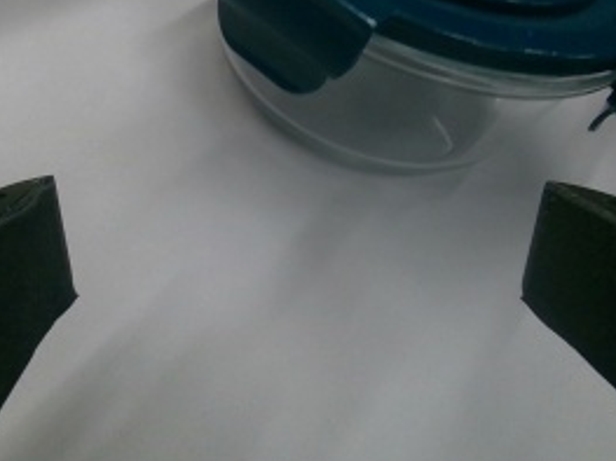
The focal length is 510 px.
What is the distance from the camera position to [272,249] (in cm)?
15.4

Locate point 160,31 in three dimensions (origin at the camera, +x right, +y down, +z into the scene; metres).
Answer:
(-0.058, -0.078, 0.192)

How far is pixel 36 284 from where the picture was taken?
0.258 ft

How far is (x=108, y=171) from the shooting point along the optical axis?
0.151m

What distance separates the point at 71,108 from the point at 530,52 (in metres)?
0.136

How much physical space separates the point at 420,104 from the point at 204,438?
0.505 ft

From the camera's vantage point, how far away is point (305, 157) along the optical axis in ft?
0.585

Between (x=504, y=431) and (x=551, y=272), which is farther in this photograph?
(x=504, y=431)

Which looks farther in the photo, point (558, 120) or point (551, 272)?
point (558, 120)

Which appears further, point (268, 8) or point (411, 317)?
point (411, 317)

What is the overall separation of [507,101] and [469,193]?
0.214 feet

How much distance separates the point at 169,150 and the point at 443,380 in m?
0.108

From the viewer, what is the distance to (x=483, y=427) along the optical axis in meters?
0.143

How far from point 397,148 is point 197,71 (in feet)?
0.262

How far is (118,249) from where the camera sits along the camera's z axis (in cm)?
13.8

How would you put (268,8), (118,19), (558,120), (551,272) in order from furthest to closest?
(558,120) > (118,19) > (268,8) > (551,272)

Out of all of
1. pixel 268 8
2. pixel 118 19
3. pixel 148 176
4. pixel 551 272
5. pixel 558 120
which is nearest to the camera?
pixel 551 272

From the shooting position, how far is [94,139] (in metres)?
0.156

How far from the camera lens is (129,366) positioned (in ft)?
0.404

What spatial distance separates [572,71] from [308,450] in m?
0.117

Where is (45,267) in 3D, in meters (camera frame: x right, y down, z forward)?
(-0.044, 0.006, 0.081)

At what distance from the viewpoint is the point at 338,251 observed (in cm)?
16.1

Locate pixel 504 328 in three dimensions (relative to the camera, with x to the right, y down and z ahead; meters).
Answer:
(0.060, 0.030, 0.163)
